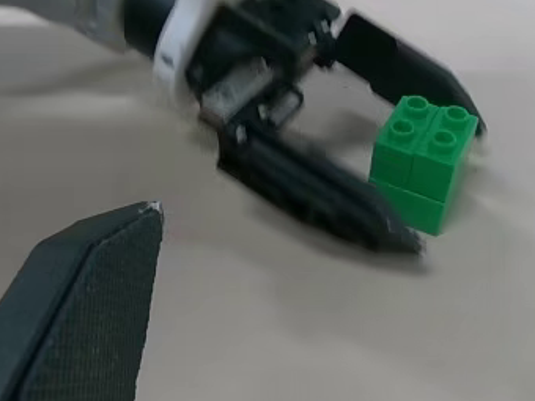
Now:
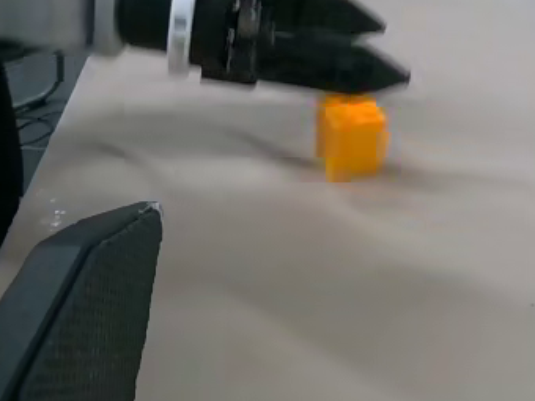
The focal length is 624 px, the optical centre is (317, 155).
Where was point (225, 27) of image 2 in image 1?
moved
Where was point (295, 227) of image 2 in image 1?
hidden
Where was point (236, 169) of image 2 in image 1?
hidden
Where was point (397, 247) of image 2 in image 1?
hidden
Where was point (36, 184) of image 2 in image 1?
out of view
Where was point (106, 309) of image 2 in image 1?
on the gripper
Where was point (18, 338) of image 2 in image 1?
on the gripper
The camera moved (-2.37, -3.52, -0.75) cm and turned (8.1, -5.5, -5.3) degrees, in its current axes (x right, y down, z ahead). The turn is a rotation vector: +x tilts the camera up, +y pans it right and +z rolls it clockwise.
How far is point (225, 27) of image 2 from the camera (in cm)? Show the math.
Same point in image 1: it moved, so can't triangulate
Depth by eye ≈ 29.7 cm
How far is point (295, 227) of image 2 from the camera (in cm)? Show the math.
Same point in image 1: hidden, so can't triangulate
Depth by eye ≈ 30.7 cm
